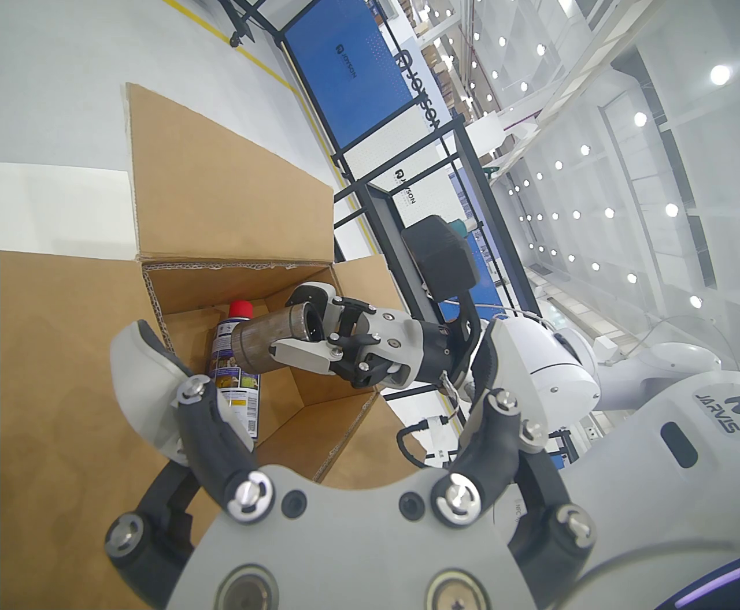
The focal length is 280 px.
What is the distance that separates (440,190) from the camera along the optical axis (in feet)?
8.712

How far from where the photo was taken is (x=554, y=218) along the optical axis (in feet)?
17.102

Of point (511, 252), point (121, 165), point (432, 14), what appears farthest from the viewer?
point (432, 14)

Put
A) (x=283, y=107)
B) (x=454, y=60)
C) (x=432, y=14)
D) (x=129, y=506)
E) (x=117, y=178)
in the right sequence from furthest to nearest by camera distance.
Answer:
(x=454, y=60)
(x=432, y=14)
(x=283, y=107)
(x=117, y=178)
(x=129, y=506)

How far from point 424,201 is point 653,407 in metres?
2.691

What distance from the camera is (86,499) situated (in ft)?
0.362

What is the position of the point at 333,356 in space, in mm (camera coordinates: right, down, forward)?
(-15, 35, 210)

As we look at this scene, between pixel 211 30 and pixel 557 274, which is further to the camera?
pixel 557 274

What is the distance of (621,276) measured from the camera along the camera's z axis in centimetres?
453.7

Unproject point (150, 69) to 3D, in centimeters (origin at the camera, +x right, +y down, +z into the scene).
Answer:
(-102.3, -121.1, 127.2)

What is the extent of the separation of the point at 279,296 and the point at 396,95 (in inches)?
120.51

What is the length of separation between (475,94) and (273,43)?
11.564 ft

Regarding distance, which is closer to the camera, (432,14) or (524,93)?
(432,14)

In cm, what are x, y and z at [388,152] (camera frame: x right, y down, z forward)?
(35.8, -163.2, 282.6)

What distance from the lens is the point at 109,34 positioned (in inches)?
43.61

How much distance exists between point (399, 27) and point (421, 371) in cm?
387.2

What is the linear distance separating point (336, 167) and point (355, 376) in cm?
328.1

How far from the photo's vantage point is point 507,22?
3780 mm

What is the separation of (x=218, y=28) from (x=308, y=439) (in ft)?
9.672

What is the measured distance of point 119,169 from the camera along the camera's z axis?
3.276 ft

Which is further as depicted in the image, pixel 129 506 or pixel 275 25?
pixel 275 25

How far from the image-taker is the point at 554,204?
513.5 centimetres

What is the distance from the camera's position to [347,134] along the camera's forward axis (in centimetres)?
292.4
